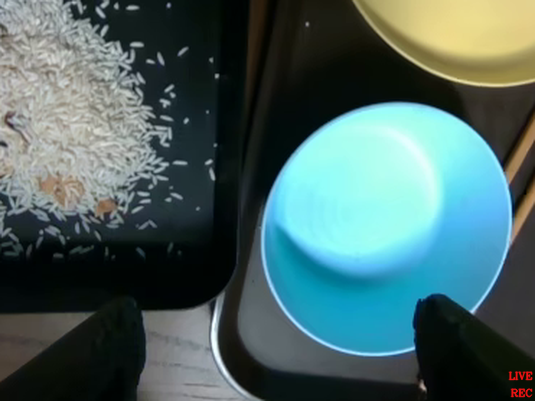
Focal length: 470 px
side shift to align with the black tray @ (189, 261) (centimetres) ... 4.5 to the left
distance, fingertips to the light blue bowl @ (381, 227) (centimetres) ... 17.6
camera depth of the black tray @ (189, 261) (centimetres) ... 24.4
